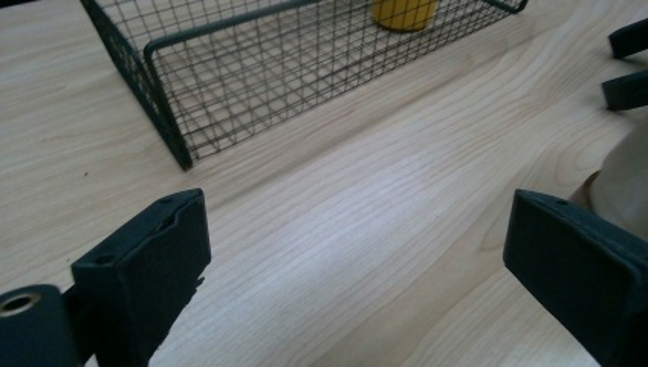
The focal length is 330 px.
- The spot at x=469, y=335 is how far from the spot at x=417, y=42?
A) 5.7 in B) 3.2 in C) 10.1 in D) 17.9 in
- C
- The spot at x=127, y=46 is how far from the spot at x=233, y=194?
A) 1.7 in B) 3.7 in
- B
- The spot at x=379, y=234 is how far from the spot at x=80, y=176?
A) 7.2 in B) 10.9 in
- A
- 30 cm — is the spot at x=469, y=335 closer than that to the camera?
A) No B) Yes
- B
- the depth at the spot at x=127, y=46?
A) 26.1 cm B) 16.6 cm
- B
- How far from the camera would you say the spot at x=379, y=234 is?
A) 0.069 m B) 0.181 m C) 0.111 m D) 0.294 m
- B
